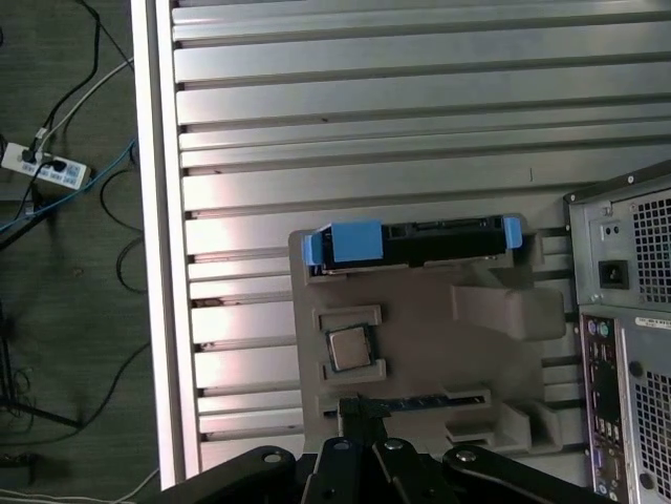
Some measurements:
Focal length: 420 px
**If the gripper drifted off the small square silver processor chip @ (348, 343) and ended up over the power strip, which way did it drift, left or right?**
left

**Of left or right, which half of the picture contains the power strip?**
left

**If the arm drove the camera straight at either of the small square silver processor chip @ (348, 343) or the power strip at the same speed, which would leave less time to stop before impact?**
the small square silver processor chip

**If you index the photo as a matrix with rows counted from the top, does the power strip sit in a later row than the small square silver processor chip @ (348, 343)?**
no

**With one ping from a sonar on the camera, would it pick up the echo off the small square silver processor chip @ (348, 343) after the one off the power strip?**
no

